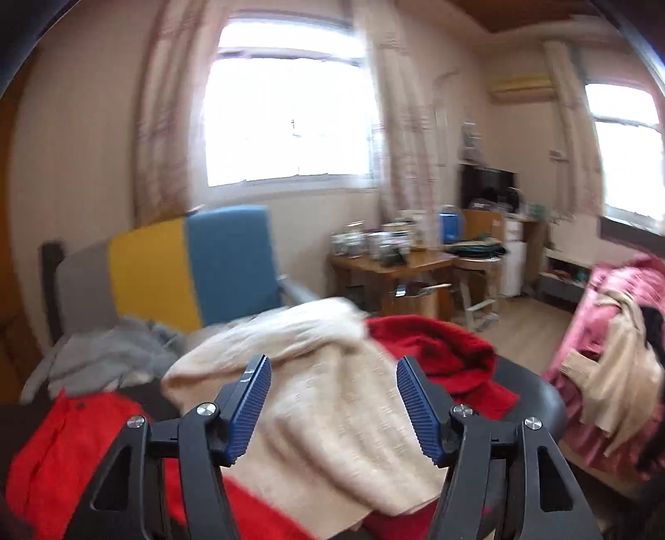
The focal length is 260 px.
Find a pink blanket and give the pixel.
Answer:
(627,278)

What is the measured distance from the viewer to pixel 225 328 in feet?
2.691

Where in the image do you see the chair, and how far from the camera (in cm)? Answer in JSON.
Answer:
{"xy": [174, 270], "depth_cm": 87.7}

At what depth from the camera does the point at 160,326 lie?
799mm

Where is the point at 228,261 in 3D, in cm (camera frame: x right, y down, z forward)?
(-41.4, -11.7, 97.5)

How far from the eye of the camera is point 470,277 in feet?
4.911

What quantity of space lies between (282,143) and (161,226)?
806 mm

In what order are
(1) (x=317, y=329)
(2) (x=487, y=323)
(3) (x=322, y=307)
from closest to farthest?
(1) (x=317, y=329) < (3) (x=322, y=307) < (2) (x=487, y=323)

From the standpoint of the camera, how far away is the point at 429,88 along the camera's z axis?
122.2cm

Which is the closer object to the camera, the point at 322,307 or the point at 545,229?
the point at 322,307

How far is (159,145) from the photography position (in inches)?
31.00

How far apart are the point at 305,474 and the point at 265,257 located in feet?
2.977

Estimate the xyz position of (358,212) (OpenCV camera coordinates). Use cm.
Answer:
(16.0, -47.0, 148.3)

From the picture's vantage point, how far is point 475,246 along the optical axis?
1347mm

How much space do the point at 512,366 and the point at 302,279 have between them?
1174 millimetres

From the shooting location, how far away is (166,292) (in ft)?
2.835

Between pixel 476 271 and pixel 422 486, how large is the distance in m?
1.530

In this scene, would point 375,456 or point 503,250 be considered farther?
point 503,250

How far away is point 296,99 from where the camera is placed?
1195 millimetres
